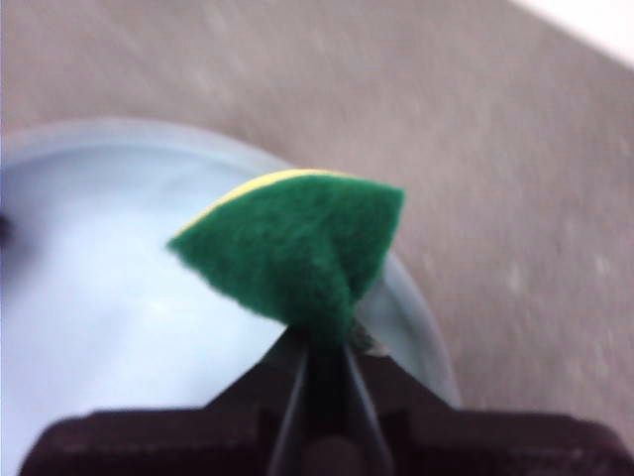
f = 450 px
[INFO] sensor-to-pixel [90, 106] distance: 0.381 meters
[INFO] pixel [339, 99] vs pixel [300, 221] nearer: pixel [300, 221]
[INFO] pixel [151, 39] depth value: 0.423 meters
[INFO] viewer distance to pixel [379, 365]: 0.097 meters
[INFO] closest to lens, pixel [469, 405] or pixel [427, 63]: pixel [469, 405]
[INFO] 3D distance between pixel [469, 405] and pixel [339, 99]: 0.290 meters
[INFO] pixel [300, 221] ↔ pixel [90, 106] distance: 0.353 meters
